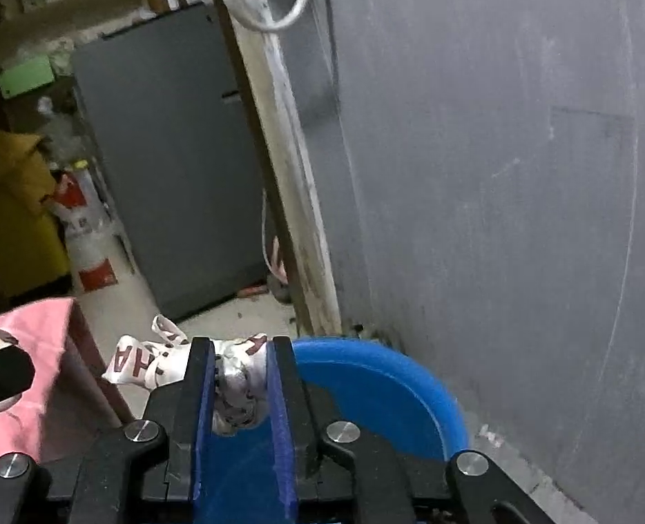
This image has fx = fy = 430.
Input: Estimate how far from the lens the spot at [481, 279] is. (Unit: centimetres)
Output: 64.0
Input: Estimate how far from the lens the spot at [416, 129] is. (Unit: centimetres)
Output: 64.3
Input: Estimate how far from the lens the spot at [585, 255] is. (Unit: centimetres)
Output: 43.8
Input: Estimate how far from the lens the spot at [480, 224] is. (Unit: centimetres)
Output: 59.8
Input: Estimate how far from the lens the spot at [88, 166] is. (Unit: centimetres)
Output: 150.3
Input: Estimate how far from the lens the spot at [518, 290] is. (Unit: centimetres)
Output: 56.7
